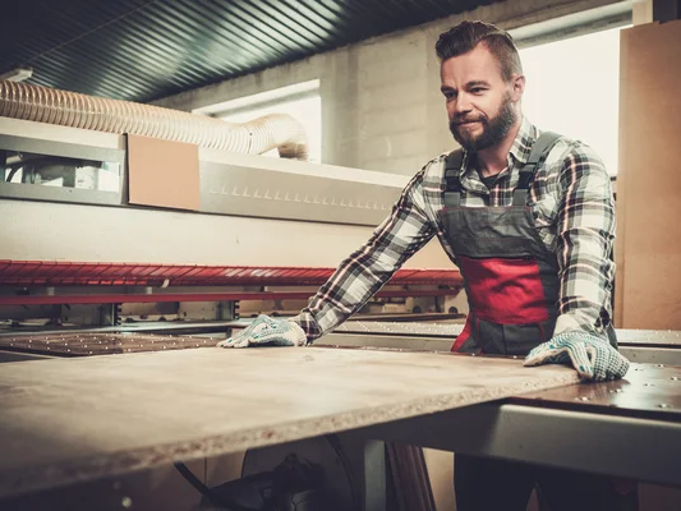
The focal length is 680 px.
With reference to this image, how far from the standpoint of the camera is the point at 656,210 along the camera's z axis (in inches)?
108

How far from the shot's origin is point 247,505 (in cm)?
143

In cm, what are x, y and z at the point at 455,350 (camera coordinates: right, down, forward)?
(29, 24, 170)

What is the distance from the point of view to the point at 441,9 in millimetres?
4800

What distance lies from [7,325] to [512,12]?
12.0ft

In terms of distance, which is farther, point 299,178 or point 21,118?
point 299,178

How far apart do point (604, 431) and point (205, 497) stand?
0.88m

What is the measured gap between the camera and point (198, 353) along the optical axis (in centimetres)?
144

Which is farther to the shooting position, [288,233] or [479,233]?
[288,233]

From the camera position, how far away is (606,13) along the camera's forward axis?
4.29m

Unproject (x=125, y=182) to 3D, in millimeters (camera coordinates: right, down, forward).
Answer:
(-819, -280, 2567)

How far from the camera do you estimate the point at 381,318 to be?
11.2ft

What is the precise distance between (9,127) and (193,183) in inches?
27.5

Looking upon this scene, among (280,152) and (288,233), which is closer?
(288,233)

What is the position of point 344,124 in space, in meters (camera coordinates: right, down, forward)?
(0.03, -1.05, 5.41)

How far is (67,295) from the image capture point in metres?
2.38

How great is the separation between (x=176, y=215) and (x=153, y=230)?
13cm

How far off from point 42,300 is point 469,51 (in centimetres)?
166

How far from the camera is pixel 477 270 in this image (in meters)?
1.60

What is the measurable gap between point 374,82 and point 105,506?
417cm

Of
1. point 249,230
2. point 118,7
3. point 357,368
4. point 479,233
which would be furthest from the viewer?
point 118,7

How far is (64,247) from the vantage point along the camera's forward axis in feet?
7.91

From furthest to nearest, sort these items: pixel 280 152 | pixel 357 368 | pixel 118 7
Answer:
pixel 118 7, pixel 280 152, pixel 357 368
